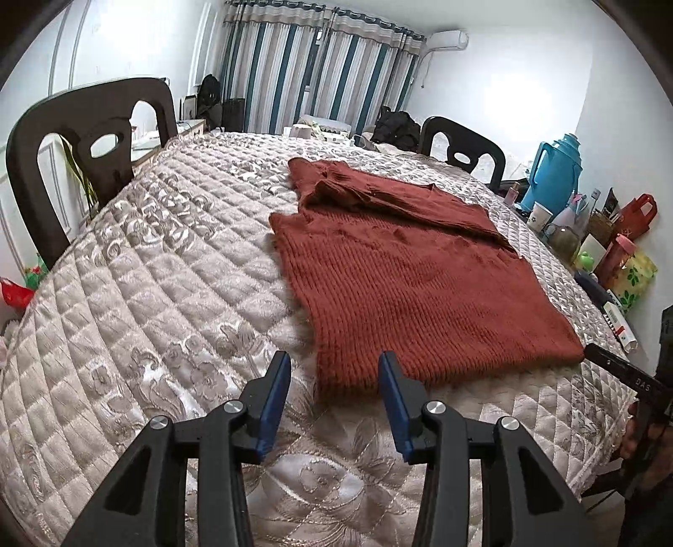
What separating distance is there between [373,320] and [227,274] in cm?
11.3

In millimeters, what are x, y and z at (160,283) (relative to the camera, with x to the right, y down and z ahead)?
(-129, -5, 163)

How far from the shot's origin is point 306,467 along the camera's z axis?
0.340 ft

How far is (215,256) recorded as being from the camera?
0.20 meters

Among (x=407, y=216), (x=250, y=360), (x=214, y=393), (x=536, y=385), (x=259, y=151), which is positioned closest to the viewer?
(x=214, y=393)

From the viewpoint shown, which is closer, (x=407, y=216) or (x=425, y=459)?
(x=425, y=459)

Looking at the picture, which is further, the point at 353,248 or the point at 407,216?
the point at 407,216

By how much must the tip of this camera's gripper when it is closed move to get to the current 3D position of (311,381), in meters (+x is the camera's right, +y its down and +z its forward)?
(-0.011, 0.018, 0.010)

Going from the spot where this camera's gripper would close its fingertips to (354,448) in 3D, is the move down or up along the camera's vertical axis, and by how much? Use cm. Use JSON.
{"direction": "down", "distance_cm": 4.8}

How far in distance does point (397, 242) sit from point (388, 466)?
19.8 cm

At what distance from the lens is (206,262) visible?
0.19m

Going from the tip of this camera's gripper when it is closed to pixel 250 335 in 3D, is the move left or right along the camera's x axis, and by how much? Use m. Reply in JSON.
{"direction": "left", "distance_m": 0.051}

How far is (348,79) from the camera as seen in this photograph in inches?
122.29

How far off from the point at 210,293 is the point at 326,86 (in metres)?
4.38

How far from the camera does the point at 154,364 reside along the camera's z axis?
120mm

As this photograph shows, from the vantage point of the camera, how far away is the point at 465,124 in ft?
7.55

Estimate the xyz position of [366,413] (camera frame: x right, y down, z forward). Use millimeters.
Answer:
(19, 69, 132)

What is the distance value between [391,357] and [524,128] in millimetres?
2759

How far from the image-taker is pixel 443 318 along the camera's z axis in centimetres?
18.7

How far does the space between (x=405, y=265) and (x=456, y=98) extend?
11.829 ft

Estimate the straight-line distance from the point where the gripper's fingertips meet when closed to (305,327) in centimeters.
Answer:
4.2

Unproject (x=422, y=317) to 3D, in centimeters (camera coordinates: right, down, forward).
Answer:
(6.6, 2.1, 18.2)

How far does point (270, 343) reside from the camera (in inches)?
6.00

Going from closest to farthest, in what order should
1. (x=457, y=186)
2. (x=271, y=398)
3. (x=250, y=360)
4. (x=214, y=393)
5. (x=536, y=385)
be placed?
1. (x=271, y=398)
2. (x=214, y=393)
3. (x=250, y=360)
4. (x=536, y=385)
5. (x=457, y=186)

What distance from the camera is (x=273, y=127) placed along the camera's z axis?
3502 mm

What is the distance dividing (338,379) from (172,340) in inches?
4.05

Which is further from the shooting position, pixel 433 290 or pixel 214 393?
pixel 433 290
